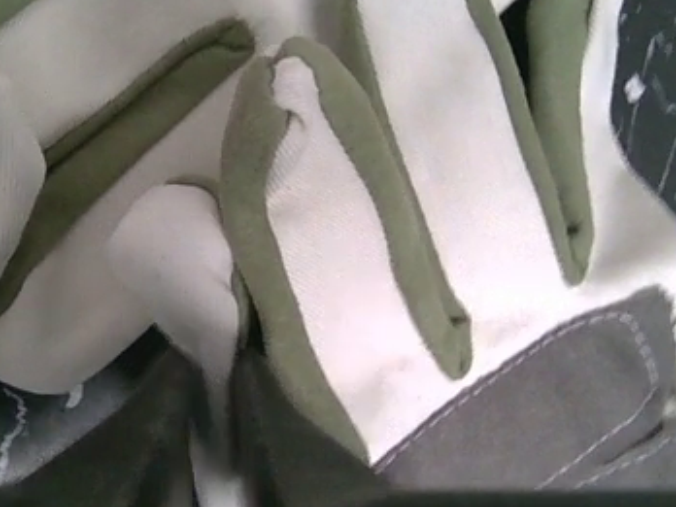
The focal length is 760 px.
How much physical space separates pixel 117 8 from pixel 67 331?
0.062m

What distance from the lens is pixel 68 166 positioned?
139 millimetres

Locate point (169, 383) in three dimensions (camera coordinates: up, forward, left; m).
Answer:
(-0.021, 0.118, 0.027)

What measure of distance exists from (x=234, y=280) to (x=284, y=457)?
0.196ft

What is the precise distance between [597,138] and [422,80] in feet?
0.190

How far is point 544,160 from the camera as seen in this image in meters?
0.188

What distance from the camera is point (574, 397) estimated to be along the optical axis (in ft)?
0.692

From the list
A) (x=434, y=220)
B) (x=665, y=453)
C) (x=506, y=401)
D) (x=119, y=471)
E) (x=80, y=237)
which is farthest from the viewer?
(x=665, y=453)

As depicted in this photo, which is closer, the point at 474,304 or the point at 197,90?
the point at 197,90

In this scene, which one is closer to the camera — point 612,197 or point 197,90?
point 197,90

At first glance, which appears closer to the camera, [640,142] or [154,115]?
[154,115]

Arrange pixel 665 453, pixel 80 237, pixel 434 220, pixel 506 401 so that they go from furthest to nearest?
1. pixel 665 453
2. pixel 506 401
3. pixel 434 220
4. pixel 80 237

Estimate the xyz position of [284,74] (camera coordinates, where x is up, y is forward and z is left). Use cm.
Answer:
(3.4, 14.5, 1.0)

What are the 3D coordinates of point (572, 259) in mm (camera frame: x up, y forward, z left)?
(-2, 198, -56)

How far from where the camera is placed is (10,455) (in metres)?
0.149

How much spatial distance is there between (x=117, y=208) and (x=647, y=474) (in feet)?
0.555

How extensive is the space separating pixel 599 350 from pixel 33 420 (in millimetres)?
145

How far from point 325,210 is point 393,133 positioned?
24 mm

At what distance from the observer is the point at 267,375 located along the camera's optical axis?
0.408 ft

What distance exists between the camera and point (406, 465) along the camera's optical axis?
18.5 cm

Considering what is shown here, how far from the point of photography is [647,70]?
0.226 m

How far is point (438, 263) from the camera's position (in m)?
0.173

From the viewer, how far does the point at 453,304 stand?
17.8 cm
